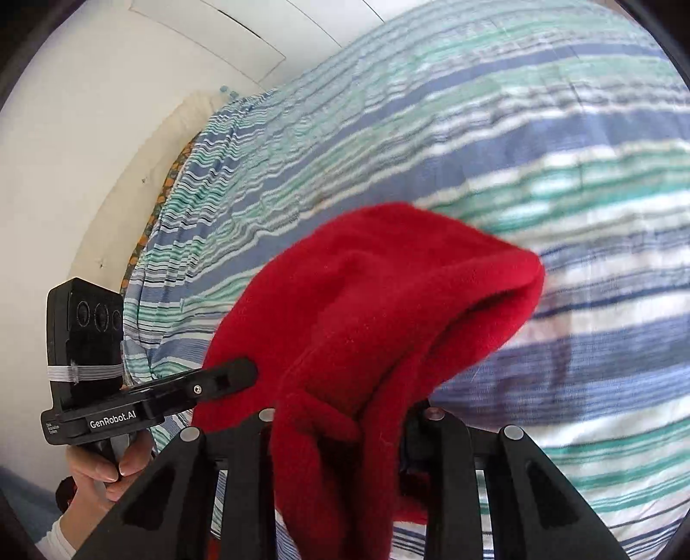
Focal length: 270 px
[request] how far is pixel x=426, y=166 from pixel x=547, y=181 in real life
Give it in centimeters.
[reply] ~12.8 cm.
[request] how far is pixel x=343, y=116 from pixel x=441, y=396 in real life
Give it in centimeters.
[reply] ~51.6 cm.
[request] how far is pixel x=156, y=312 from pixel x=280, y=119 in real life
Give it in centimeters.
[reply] ~78.2 cm.
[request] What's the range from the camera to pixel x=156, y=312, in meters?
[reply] ~0.677 m.
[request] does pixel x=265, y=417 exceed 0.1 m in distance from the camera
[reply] No.
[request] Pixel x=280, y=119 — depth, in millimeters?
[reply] ~784 mm.
